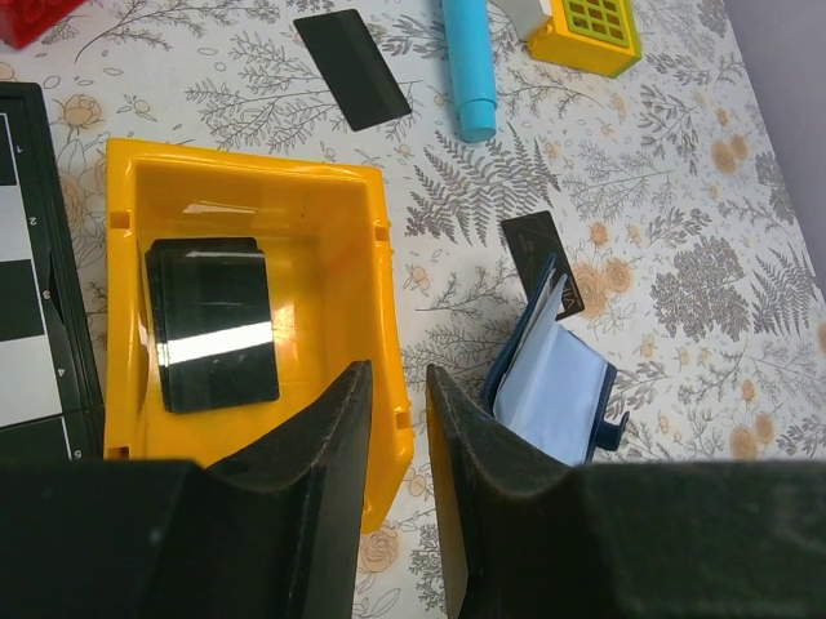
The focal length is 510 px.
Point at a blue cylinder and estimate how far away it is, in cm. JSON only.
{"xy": [480, 103], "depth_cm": 36.0}
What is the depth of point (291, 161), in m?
0.230
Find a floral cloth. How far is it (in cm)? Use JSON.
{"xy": [652, 167], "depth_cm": 48.0}
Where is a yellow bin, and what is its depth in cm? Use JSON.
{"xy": [316, 222], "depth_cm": 28.0}
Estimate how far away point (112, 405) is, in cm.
17.9
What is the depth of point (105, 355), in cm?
24.7
